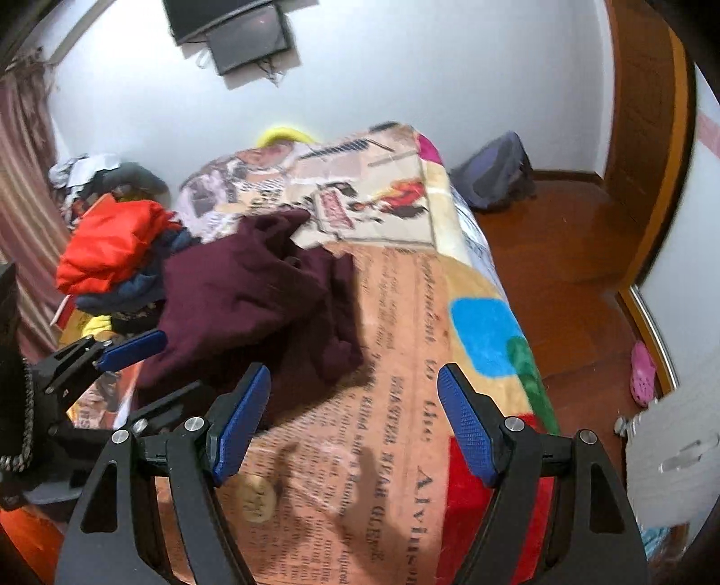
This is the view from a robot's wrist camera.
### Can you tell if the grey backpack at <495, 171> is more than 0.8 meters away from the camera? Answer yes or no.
yes

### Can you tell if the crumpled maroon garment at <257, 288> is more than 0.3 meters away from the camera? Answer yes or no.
no

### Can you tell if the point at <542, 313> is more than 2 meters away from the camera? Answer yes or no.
no

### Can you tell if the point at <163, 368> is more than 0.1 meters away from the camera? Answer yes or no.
yes

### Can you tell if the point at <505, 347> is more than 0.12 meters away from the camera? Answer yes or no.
yes

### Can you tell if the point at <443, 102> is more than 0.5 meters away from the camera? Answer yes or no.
yes

